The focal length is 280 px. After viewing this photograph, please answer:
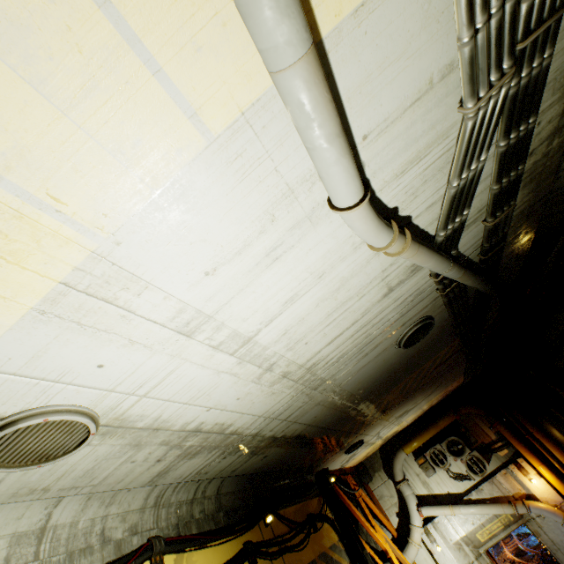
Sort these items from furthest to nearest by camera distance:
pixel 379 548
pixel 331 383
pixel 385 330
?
pixel 379 548, pixel 331 383, pixel 385 330

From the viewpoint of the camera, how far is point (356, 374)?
531 cm

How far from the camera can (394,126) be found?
7.01ft

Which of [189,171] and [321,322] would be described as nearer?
[189,171]

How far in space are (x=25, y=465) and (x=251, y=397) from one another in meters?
2.30

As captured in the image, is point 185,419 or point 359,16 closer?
point 359,16

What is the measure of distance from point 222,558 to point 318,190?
6054 mm

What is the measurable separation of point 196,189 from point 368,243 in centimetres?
159

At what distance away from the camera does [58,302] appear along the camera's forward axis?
1.78 m

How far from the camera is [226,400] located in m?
3.60

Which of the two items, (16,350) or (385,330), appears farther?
(385,330)

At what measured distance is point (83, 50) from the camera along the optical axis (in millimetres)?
1162

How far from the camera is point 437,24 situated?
1.80 meters

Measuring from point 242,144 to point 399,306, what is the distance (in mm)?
3490

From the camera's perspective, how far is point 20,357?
1891mm

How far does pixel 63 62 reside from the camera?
45.6 inches

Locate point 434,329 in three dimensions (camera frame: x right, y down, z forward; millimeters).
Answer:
(3175, 979, 5855)

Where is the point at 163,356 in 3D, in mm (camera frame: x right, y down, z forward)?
(-1066, 669, 2535)

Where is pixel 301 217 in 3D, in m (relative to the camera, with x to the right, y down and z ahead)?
(0.16, -0.52, 2.27)

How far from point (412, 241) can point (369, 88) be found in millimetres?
1496

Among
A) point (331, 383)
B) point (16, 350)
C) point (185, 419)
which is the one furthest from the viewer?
point (331, 383)

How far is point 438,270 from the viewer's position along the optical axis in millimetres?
3529

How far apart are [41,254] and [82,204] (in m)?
0.37
